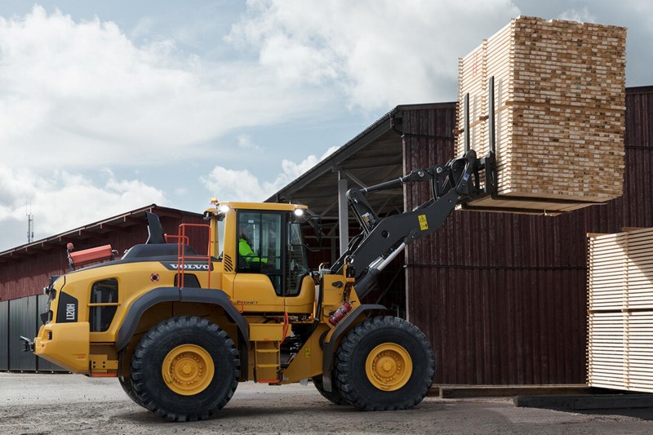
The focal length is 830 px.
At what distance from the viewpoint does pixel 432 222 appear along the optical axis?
1377 cm

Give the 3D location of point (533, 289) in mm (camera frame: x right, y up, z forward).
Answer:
(4575, -1588, 18453)

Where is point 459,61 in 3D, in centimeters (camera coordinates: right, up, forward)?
(232, 271, 1452)

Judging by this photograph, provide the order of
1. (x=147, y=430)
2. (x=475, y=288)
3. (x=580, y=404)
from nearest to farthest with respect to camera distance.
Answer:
(x=147, y=430) → (x=580, y=404) → (x=475, y=288)

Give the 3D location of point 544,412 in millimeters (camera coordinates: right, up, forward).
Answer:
(3272, -2923, 12508)

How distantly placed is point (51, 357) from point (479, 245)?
9.83 meters

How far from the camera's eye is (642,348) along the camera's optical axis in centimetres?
1317

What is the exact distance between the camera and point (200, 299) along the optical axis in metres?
12.1

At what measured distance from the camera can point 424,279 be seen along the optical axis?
1784cm

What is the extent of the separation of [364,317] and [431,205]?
7.10 ft

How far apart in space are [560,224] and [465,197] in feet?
19.5

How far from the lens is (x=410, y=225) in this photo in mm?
13727

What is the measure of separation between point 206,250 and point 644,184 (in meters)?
11.0

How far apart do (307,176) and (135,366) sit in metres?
10.9

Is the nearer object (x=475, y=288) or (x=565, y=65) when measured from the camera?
(x=565, y=65)

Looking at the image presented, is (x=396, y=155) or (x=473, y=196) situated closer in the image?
(x=473, y=196)

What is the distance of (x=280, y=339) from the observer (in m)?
12.5

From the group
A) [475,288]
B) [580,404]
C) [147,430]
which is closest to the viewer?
[147,430]

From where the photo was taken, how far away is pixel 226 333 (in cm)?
1220

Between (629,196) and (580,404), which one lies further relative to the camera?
(629,196)

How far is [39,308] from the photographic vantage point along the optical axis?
2950 cm

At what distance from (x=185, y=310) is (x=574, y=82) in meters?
6.88

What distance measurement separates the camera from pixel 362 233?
1395 centimetres
